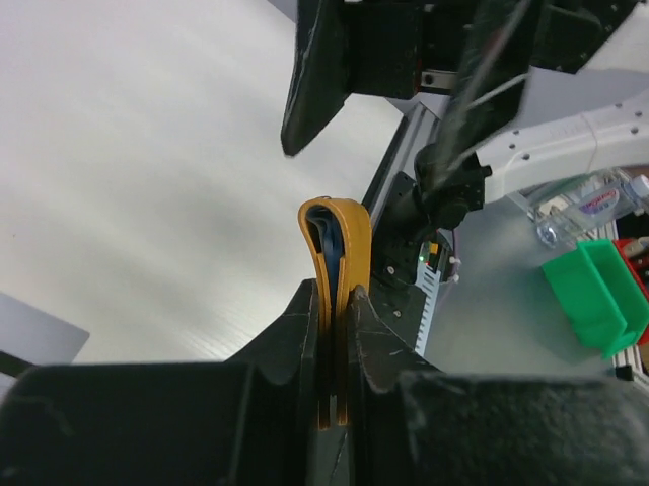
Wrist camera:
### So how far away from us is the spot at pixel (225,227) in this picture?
About 416 mm.

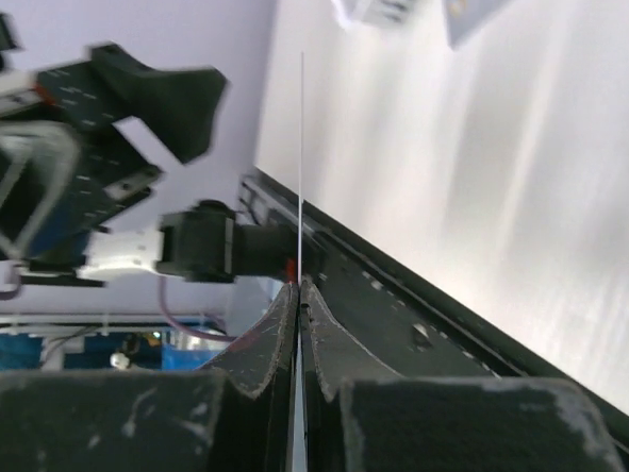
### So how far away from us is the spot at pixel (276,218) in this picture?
About 576 mm.

